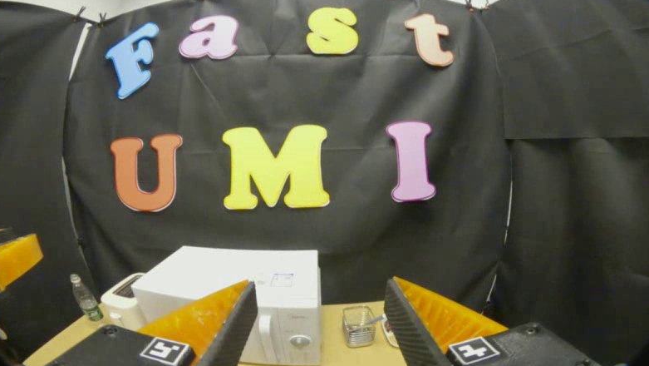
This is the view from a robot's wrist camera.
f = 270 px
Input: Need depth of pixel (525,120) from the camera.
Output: Approx. 78.6cm.
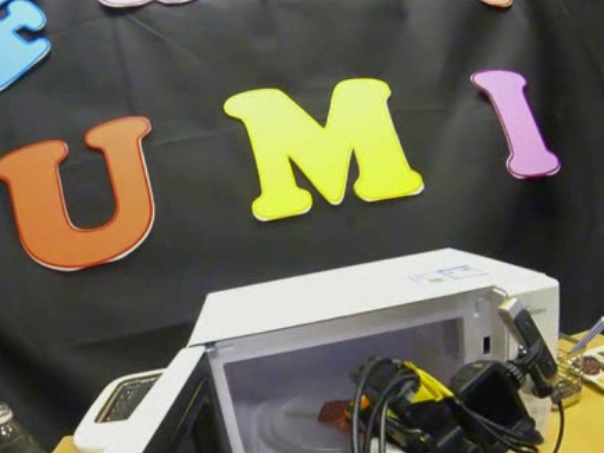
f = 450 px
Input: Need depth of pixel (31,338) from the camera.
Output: Approx. 65.5cm.
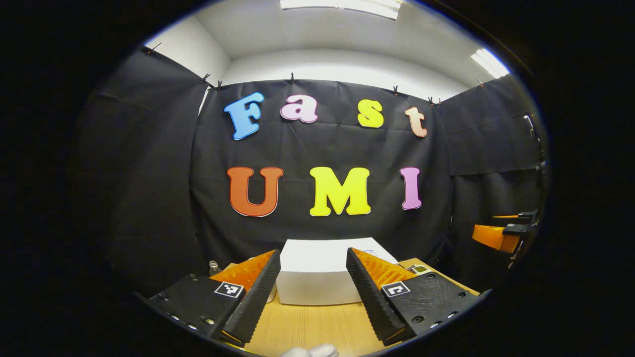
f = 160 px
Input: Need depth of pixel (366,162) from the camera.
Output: Approx. 84.4cm.
